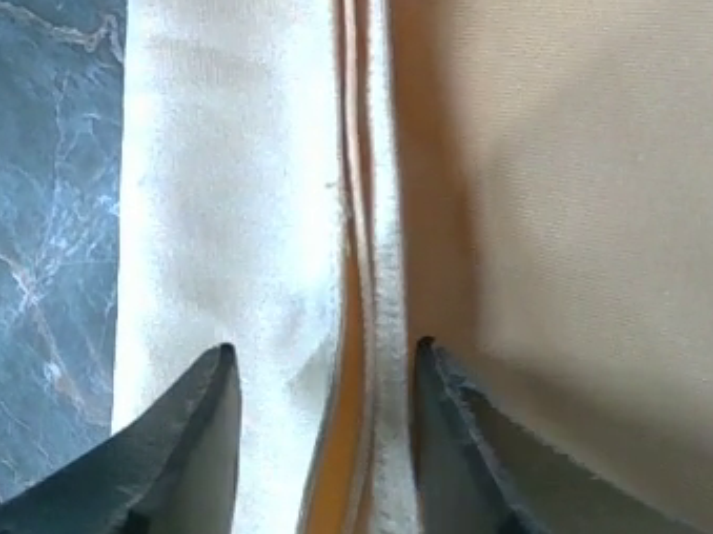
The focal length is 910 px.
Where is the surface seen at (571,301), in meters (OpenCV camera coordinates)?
(0.033, 0.005, 0.143)

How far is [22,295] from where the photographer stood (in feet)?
0.73

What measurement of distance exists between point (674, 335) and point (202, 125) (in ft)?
0.31

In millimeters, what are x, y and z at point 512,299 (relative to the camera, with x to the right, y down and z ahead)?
(25, 5, 148)

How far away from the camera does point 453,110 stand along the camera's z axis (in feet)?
0.49

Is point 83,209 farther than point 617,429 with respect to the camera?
Yes

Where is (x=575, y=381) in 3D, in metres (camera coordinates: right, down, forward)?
(0.034, 0.018, 0.143)

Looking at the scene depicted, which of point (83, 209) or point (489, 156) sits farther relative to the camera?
point (83, 209)

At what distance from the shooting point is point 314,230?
163mm

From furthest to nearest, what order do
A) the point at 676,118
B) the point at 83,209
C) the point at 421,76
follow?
the point at 83,209 > the point at 421,76 > the point at 676,118

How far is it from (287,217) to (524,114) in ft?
0.16

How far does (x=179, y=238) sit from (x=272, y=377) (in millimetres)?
34

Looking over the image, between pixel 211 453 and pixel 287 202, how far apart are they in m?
0.06

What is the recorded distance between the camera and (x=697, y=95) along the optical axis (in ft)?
0.43

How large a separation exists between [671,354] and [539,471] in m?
0.05

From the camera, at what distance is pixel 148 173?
0.19 metres

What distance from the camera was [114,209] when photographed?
0.20m

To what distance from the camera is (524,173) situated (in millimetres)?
146

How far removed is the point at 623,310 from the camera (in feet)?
0.45

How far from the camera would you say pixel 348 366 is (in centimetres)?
15.6

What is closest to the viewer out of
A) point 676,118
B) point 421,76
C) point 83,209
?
point 676,118

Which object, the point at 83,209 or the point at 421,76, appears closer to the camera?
the point at 421,76

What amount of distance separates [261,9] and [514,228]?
2.51 inches
